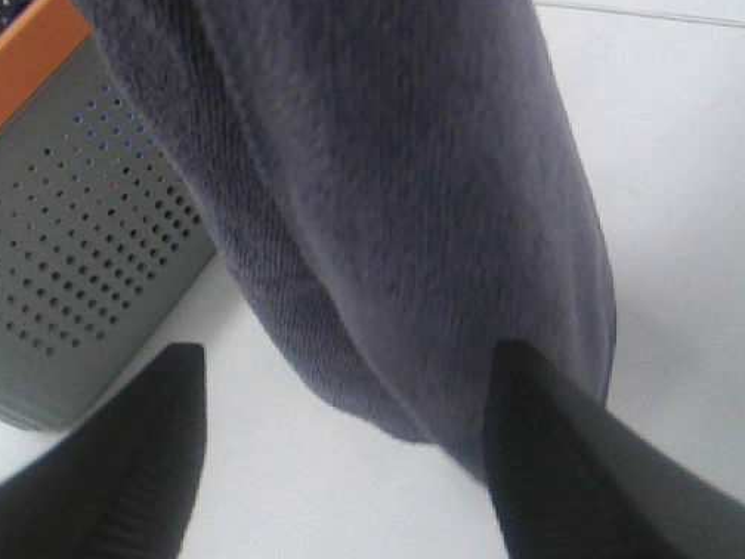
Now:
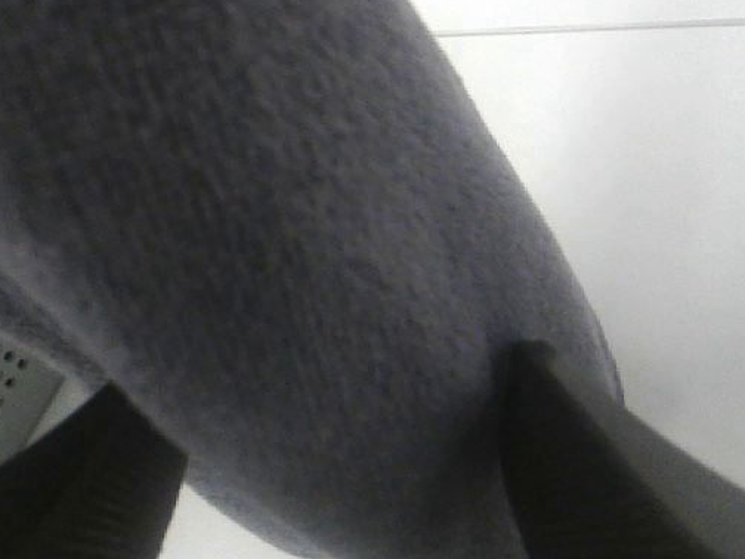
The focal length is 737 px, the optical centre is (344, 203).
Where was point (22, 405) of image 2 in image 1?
[173, 260]
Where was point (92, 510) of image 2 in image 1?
on the gripper
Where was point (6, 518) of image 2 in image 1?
on the gripper
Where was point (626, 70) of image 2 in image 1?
out of view
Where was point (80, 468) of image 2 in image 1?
on the gripper
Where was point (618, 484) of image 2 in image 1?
on the gripper
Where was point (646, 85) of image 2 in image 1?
out of view
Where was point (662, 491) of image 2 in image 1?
on the gripper
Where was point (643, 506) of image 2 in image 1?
on the gripper
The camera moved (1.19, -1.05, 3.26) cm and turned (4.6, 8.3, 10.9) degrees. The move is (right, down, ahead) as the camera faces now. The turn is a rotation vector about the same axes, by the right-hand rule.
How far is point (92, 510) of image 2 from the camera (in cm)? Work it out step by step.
In image 1: it moves with the camera, so can't triangulate
Depth ~ 7.7 cm
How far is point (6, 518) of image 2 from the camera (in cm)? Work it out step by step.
In image 1: it moves with the camera, so can't triangulate
Depth ~ 7.0 cm
